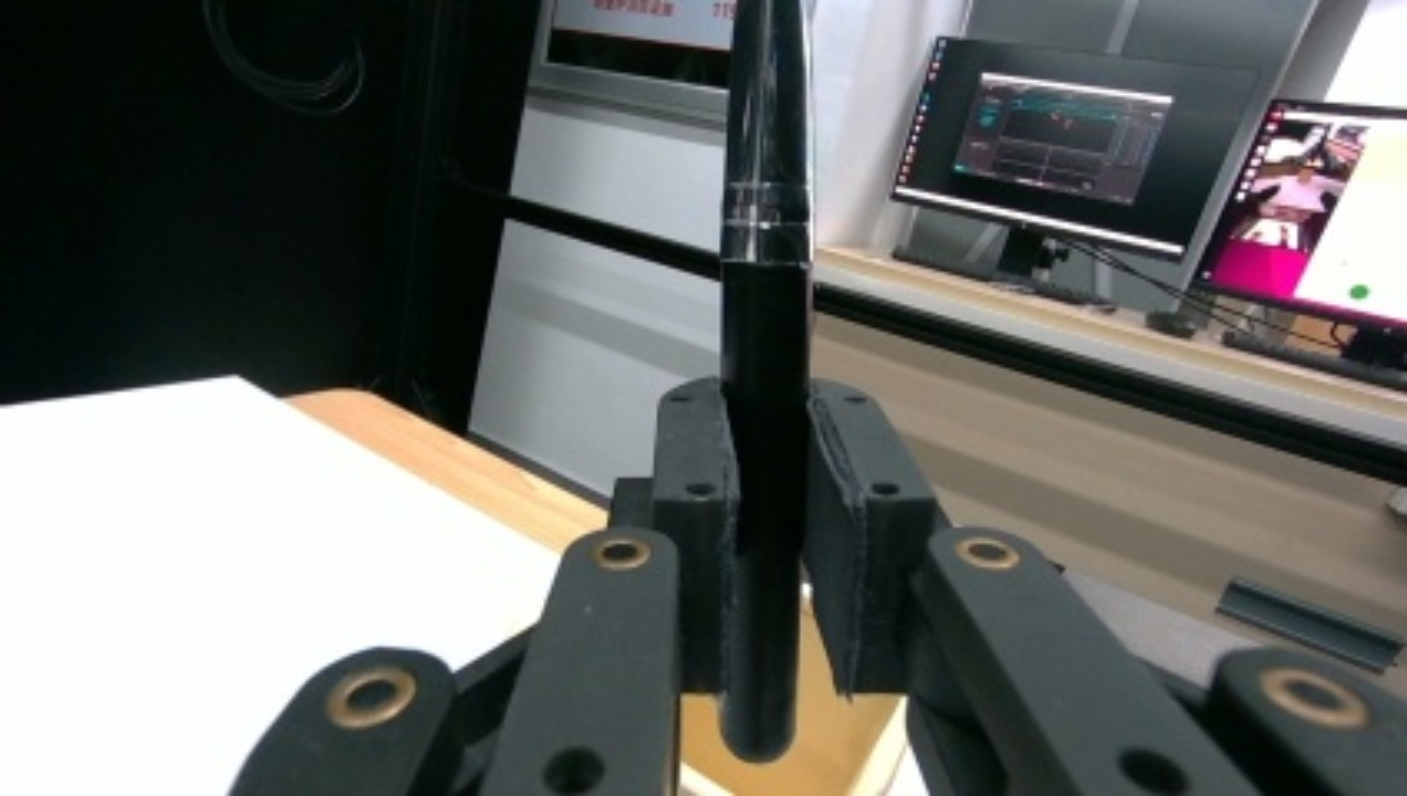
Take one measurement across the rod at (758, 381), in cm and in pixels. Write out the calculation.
Physical size ~ 1.2 cm
Opposite edges: (721, 381), (808, 381)
Size in pixels = 808 - 721 = 87 px
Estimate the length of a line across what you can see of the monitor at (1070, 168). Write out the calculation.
Physical size ~ 36.2 cm
Opposite edges: (1063, 235), (1083, 54)
Size in pixels = sqrt((1083 - 1063)**2 + (235 - 54)**2) = 182 px
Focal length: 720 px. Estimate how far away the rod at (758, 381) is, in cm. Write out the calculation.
Depth = focal length * physical size / size in pixels = 720 * 1.2 / 87 = 9.9 cm
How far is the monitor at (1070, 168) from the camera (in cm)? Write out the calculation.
Depth = focal length * physical size / size in pixels = 720 * 36.2 / 182 = 143.2 cm
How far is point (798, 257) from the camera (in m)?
0.10
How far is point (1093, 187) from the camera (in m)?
1.47
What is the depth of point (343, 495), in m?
0.40
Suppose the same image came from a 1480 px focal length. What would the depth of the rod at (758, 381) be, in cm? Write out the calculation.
Depth = focal length * physical size / size in pixels = 1480 * 1.2 / 87 = 20.4 cm
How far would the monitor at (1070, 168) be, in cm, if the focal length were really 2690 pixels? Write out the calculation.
Depth = focal length * physical size / size in pixels = 2690 * 36.2 / 182 = 535.0 cm
